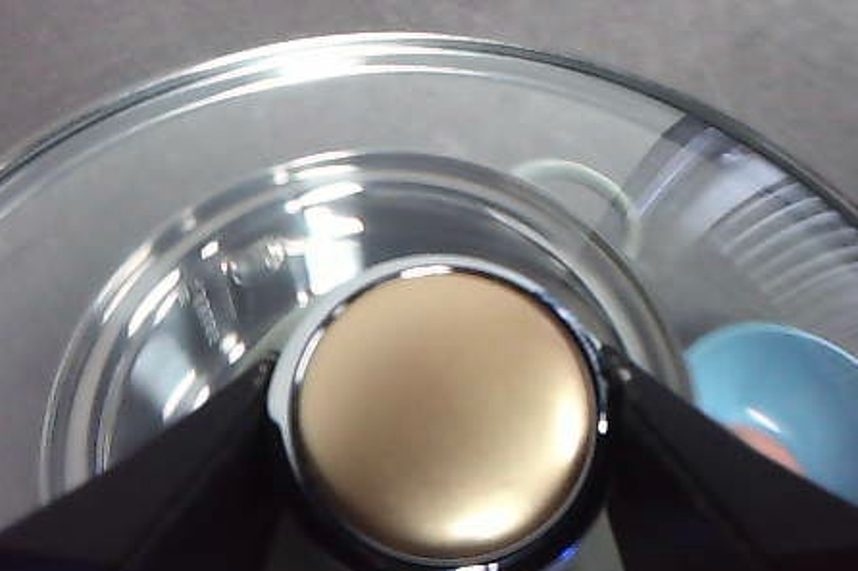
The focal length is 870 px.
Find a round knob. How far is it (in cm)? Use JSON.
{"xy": [447, 416], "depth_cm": 10.4}
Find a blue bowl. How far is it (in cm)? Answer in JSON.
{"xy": [766, 377], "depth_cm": 45.9}
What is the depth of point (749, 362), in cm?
45.5
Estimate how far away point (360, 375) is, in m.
0.106
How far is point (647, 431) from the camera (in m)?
0.107
